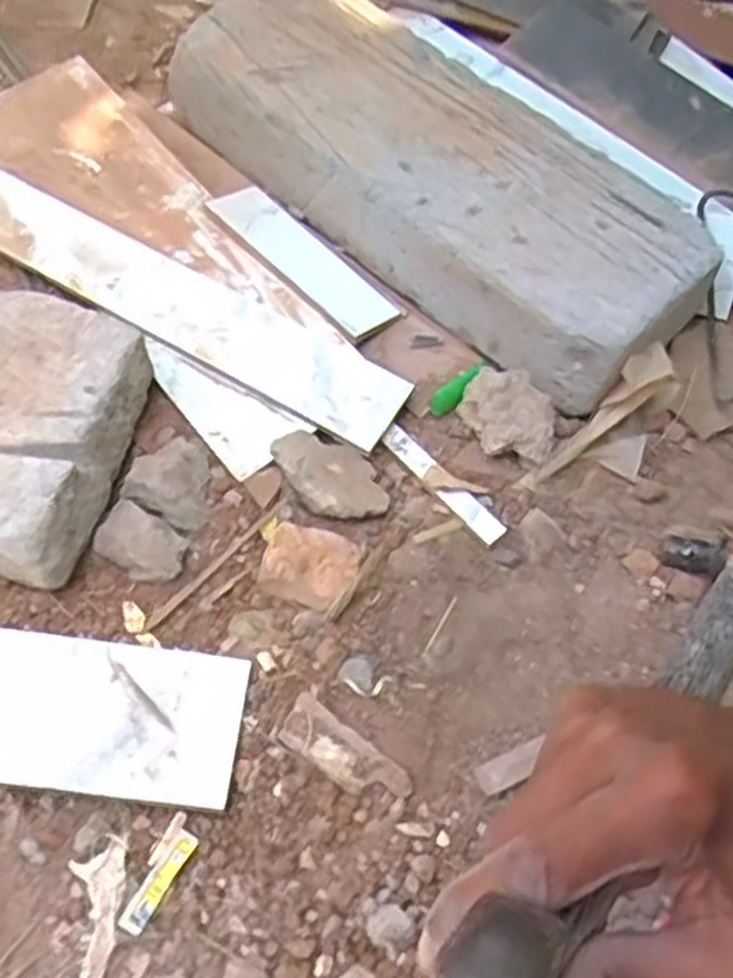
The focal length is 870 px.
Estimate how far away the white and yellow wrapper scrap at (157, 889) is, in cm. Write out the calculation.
Edge pixels: (190, 833), (125, 932)
Physical size ≈ 7.1 cm
Size in pixels = √((190 - 125)² + (932 - 833)²) = 118 px
Distance from the camera = focal length · physical size / size in pixels = 870 · 7.1 / 118 = 52.3 cm
